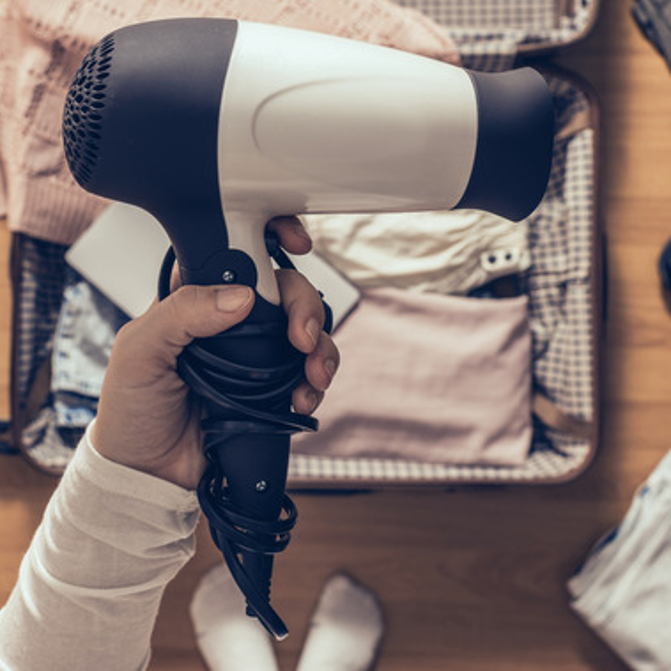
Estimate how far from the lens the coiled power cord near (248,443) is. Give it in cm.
about 51.6 centimeters
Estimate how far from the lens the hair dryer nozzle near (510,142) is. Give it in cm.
about 49.3 centimeters
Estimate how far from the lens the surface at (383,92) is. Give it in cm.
about 48.0 centimeters
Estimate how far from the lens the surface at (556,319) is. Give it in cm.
about 76.9 centimeters
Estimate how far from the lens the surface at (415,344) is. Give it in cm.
about 75.5 centimeters
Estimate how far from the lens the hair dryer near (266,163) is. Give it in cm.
about 48.5 centimeters
